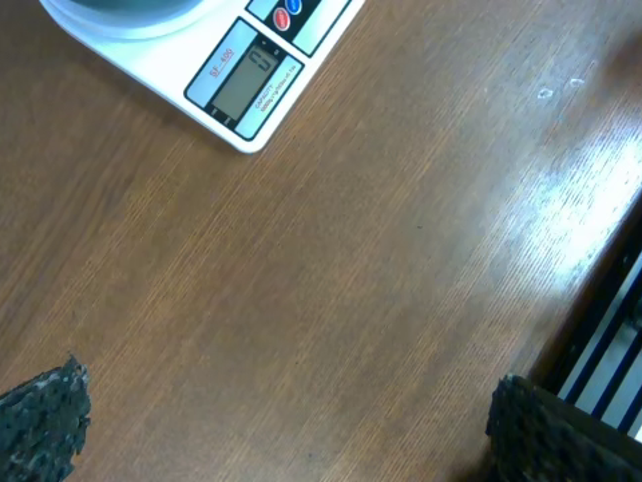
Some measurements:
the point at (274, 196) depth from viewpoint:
30.6 centimeters
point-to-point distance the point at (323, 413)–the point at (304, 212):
13.9 centimeters
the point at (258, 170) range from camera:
30.6 centimeters
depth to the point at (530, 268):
32.1 centimeters
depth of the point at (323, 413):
29.7 centimeters
